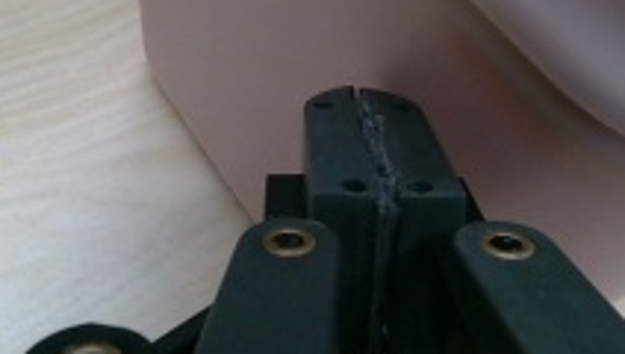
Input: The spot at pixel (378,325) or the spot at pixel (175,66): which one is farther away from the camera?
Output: spot at pixel (175,66)
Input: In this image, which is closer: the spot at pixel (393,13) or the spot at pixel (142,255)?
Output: spot at pixel (393,13)
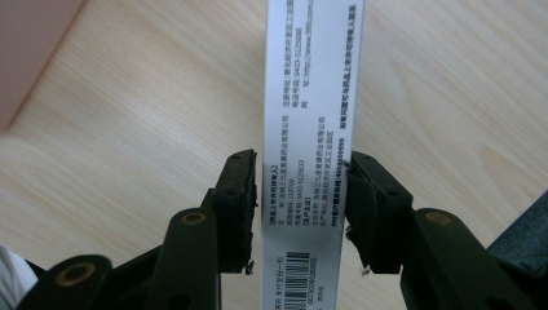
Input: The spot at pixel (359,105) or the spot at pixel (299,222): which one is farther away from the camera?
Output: spot at pixel (359,105)
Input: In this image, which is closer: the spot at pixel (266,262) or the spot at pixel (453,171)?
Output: spot at pixel (266,262)
